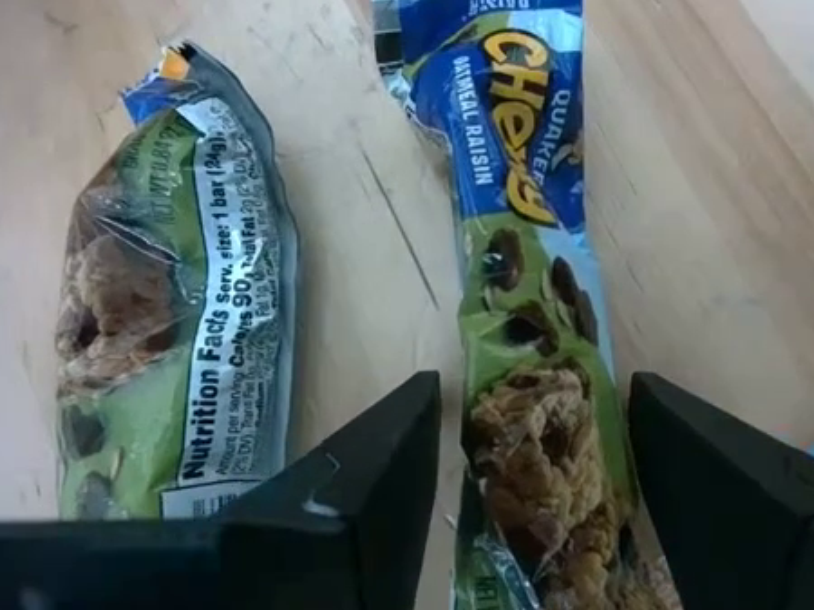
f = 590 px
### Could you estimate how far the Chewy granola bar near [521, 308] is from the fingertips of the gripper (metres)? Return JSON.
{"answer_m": 0.031}

